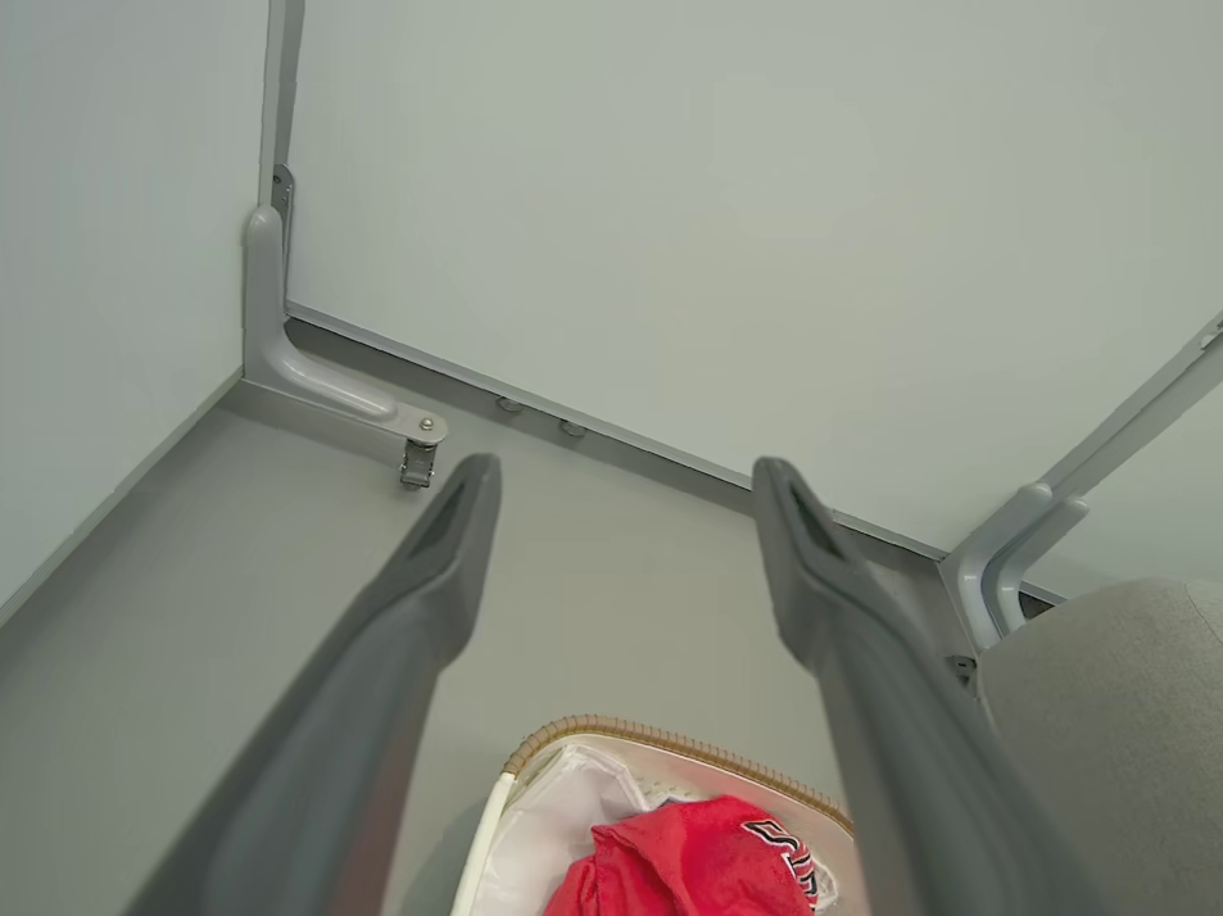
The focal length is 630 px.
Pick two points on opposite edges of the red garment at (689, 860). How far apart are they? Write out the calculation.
Physical size ~ 16.3 cm
Edge pixels: (579, 860), (811, 860)
Size in pixels = 811 - 579 = 232 px
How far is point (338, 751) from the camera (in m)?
0.061
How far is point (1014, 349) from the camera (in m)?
0.679
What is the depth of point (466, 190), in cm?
61.9
